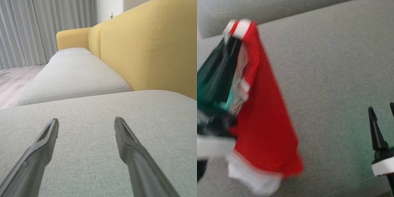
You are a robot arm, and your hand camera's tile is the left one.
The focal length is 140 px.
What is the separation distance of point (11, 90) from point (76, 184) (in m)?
1.993

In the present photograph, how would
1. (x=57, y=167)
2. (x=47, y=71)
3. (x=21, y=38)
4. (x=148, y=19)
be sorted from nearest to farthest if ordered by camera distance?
(x=57, y=167) < (x=148, y=19) < (x=47, y=71) < (x=21, y=38)

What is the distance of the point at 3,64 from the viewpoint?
3.407m

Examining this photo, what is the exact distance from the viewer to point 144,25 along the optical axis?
60.0 cm

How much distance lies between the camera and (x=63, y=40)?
2675 millimetres

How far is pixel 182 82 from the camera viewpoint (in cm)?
63.7

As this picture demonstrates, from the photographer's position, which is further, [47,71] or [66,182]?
[47,71]

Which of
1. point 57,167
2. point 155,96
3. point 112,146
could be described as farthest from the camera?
point 155,96

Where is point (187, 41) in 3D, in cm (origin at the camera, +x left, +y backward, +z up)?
(-33.5, -57.3, 21.2)

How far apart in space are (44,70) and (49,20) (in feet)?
9.118

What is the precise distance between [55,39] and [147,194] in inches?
150.91

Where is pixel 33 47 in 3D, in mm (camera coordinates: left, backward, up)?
(1588, -3397, 1249)

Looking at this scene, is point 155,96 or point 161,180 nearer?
point 161,180

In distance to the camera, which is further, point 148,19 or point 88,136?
point 148,19

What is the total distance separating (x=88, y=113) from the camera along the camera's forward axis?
353 mm

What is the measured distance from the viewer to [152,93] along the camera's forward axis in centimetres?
47.3

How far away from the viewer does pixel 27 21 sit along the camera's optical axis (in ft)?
10.479

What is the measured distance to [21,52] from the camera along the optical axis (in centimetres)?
340.1

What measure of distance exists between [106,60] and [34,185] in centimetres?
131.0

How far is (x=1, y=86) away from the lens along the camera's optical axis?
2.049 m

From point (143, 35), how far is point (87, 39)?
2.284 meters

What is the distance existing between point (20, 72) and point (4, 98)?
148.3 centimetres

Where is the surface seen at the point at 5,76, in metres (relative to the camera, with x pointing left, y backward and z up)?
(1.831, -2.630, 0.445)
